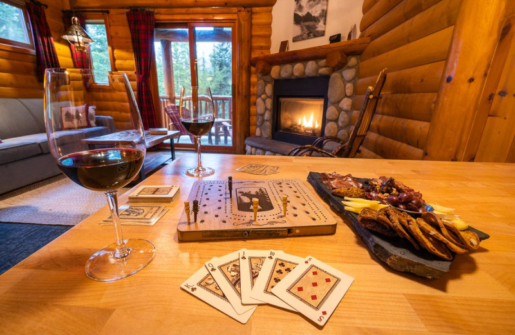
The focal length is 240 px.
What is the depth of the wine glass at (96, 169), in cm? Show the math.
Opposite edges: (84, 70), (119, 279)
Real span ≈ 36.5 cm
Apparent span = √((119 − 84)² + (279 − 70)²) = 212 px
Depth = focal length × real span ÷ apparent span = 240 × 36.5 ÷ 212 = 41.3 cm
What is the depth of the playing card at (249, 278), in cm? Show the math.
Opposite edges: (256, 249), (253, 304)
Real span ≈ 9.0 cm
Apparent span = √((256 − 253)² + (304 − 249)²) = 55 px
Depth = focal length × real span ÷ apparent span = 240 × 9.0 ÷ 55 = 39.3 cm
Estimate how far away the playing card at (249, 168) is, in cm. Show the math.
Opposite edges: (236, 169), (264, 169)
Real span ≈ 10.6 cm
Apparent span = 264 − 236 = 28 px
Depth = focal length × real span ÷ apparent span = 240 × 10.6 ÷ 28 = 90.9 cm
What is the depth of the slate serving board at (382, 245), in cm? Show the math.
Opposite edges: (307, 179), (447, 272)
Real span ≈ 27.4 cm
Apparent span = √((447 − 307)² + (272 − 179)²) = 168 px
Depth = focal length × real span ÷ apparent span = 240 × 27.4 ÷ 168 = 39.1 cm
